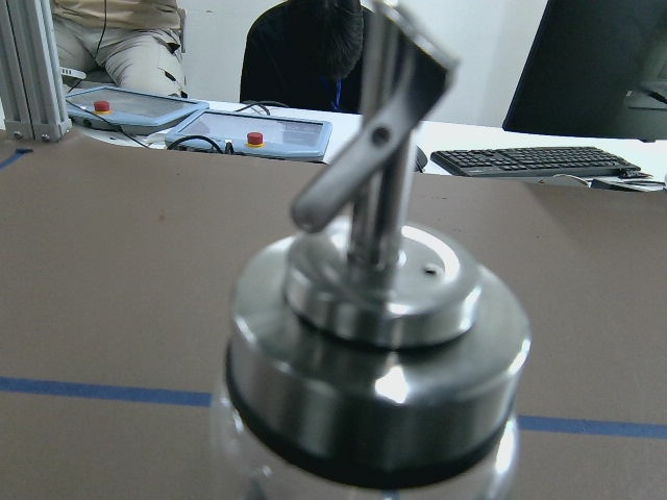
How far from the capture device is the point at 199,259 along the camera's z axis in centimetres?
39.5

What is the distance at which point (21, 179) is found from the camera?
49.3cm

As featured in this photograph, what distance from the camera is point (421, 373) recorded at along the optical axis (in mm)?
69

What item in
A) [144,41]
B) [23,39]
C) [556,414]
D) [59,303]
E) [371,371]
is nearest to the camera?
[371,371]

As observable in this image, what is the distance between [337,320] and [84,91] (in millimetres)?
1249

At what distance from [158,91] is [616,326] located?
4.133 ft

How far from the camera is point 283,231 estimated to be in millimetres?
450

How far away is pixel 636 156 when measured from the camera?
43.98 inches

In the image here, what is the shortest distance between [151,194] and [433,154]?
25.14 inches

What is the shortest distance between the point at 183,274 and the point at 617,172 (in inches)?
37.82

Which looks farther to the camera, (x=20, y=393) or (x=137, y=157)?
(x=137, y=157)

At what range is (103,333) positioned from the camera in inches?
12.11

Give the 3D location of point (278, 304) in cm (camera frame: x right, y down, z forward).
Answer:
(-0.9, 0.9, 7.9)

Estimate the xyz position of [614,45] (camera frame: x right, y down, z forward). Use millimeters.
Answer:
(382, -278, 656)

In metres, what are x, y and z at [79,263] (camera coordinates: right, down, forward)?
(-0.198, 0.011, 0.374)

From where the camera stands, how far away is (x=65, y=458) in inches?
9.04

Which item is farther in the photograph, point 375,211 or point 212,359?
point 212,359

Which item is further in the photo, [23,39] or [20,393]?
[23,39]

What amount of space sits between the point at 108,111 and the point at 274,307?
1.035 m

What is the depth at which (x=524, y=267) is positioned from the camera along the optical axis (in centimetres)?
43.7

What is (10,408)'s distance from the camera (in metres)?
0.251

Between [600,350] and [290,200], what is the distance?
0.318 meters

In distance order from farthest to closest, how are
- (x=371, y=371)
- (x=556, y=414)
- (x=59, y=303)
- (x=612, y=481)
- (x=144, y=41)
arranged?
(x=144, y=41)
(x=59, y=303)
(x=556, y=414)
(x=612, y=481)
(x=371, y=371)
